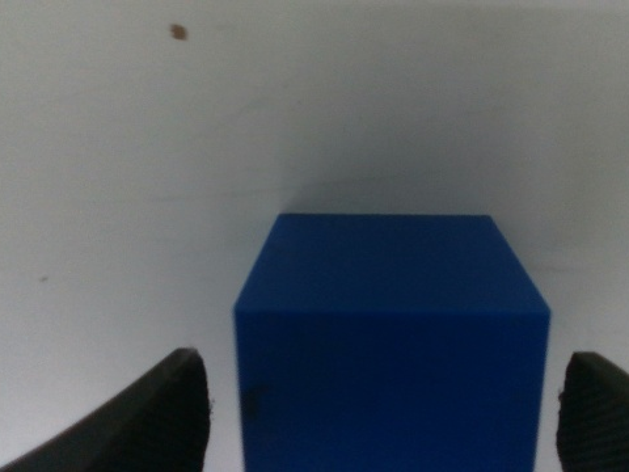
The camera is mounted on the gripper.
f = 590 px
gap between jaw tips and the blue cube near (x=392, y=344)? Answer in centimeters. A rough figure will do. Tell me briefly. From the end effector fingertips to the blue cube near (x=392, y=344) it is 2 centimeters.
